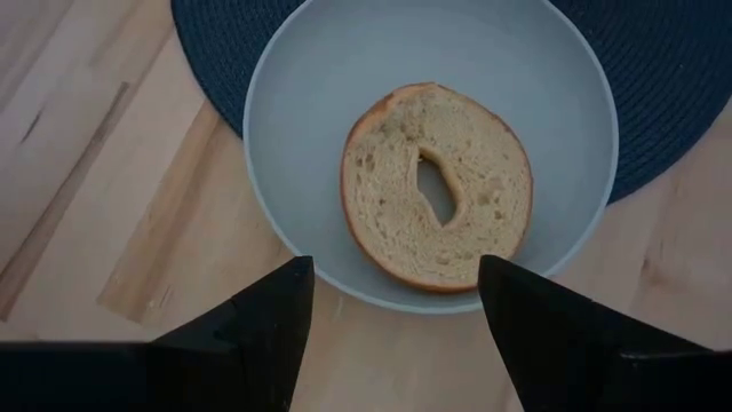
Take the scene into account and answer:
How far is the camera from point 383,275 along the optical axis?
0.192 metres

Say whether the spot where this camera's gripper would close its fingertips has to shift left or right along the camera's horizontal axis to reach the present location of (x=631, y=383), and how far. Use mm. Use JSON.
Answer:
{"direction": "right", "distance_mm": 29}

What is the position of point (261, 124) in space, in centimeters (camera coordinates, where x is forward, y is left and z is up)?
(19.9, 5.8, 4.6)

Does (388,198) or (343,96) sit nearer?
(388,198)

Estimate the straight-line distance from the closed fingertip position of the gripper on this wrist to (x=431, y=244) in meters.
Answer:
0.075

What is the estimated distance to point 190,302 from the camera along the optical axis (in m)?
0.209

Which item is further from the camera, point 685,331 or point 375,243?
point 685,331

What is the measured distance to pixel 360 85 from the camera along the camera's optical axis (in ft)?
0.724

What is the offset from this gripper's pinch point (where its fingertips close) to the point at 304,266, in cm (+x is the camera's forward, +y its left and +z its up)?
(-1.3, 2.7, 0.4)

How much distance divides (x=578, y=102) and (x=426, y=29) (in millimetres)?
98

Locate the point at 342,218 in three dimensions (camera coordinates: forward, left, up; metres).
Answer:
(0.210, 0.015, -0.005)

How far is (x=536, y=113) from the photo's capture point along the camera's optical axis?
211 mm

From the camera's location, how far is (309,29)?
21.3 centimetres

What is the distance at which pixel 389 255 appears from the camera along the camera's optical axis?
0.579 feet

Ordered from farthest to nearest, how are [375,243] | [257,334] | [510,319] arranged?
[375,243], [510,319], [257,334]

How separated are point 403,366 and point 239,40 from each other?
214 mm

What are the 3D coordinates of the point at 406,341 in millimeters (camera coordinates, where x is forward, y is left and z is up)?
(206, -21, -73)

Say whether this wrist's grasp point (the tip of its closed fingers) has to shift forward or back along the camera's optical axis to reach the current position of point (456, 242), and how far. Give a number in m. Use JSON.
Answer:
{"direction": "forward", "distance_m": 0.072}

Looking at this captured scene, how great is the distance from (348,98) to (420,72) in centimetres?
4.6

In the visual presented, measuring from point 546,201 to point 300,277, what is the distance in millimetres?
152

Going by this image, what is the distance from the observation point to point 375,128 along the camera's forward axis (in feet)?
0.608

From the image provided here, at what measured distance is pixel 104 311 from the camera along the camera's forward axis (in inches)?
8.20

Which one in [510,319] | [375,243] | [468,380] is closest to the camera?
[510,319]

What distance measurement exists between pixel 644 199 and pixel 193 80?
0.281 metres

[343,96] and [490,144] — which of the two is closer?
[490,144]

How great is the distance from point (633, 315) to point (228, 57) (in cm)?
28.0

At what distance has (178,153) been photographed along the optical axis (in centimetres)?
22.1
